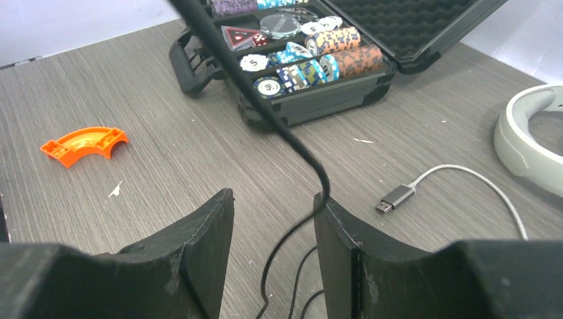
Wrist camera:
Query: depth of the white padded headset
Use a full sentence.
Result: The white padded headset has a depth from the camera of 29.5cm.
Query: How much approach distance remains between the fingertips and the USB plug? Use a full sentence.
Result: Only counting the approach direction, the USB plug is forward of the fingertip plane by 8.8cm.
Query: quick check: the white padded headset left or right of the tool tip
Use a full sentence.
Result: The lateral correction needed for the white padded headset is to the right.
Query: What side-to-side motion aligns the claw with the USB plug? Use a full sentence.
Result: The horizontal offset in the image from the tool tip to the USB plug is 13.6cm to the right.
